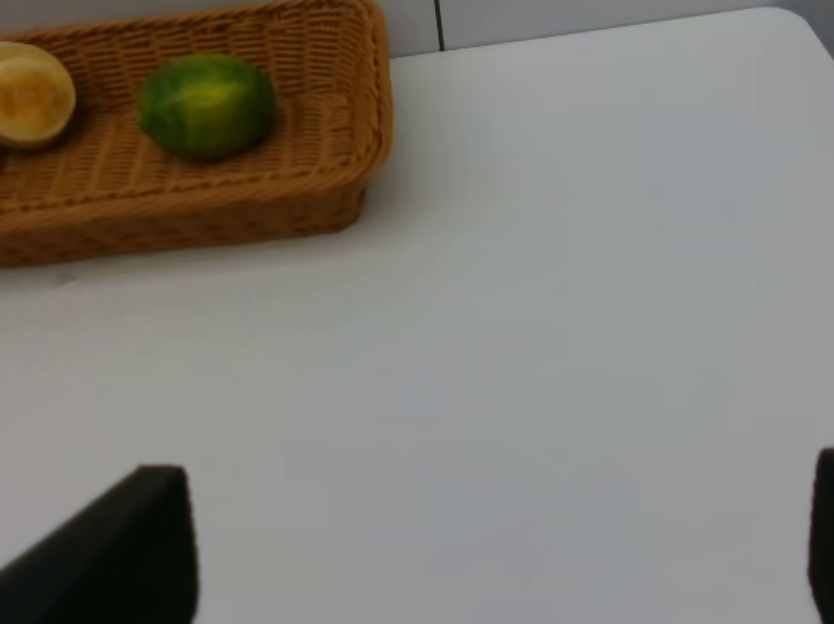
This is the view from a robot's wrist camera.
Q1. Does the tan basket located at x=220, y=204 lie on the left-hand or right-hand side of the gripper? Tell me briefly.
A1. With the gripper as reference, the tan basket located at x=220, y=204 sits to the left.

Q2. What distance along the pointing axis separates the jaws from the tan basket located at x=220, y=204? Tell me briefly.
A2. The approach-axis offset between the TCP and the tan basket located at x=220, y=204 is 36.7 centimetres.

